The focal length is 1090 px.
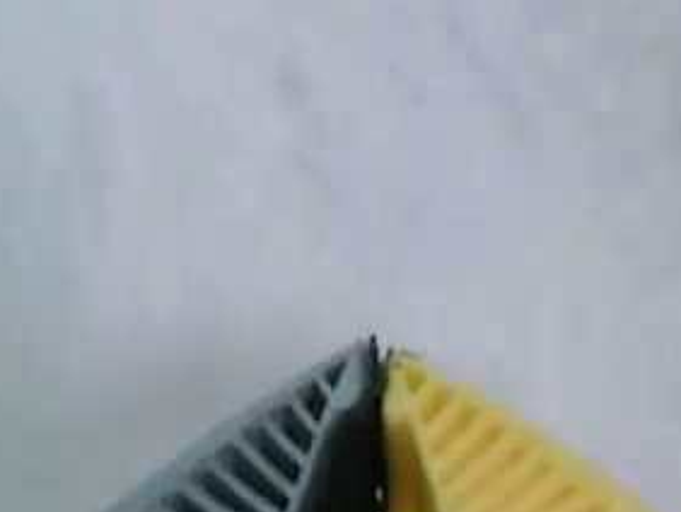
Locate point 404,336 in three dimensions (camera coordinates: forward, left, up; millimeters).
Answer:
(191, -11, -14)

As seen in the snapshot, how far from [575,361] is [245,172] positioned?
0.238 feet

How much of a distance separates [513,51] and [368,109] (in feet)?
0.10

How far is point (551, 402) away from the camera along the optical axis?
18.0 cm

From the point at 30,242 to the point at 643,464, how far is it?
0.12 m

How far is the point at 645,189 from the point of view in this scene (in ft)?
0.61

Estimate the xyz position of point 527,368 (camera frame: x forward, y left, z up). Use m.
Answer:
(0.183, -0.031, -0.019)

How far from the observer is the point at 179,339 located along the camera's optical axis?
0.20 meters

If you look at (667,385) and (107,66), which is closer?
(667,385)

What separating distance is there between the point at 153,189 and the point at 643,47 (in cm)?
9.7

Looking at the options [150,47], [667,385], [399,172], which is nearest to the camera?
[667,385]

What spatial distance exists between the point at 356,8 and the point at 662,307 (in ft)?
0.28

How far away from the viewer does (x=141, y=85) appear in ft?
0.73

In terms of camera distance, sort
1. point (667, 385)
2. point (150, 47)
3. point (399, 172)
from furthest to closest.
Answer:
point (150, 47) → point (399, 172) → point (667, 385)

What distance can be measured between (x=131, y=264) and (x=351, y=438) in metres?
0.11

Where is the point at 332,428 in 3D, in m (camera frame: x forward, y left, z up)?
(0.112, 0.001, -0.017)

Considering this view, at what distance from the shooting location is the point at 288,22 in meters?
0.22

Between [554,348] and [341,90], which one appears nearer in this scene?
[554,348]

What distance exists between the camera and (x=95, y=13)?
0.23m

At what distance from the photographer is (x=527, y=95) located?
0.20 meters

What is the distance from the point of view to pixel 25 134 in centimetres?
22.8

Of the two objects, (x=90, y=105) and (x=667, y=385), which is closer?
(x=667, y=385)

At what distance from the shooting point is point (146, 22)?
22.8cm
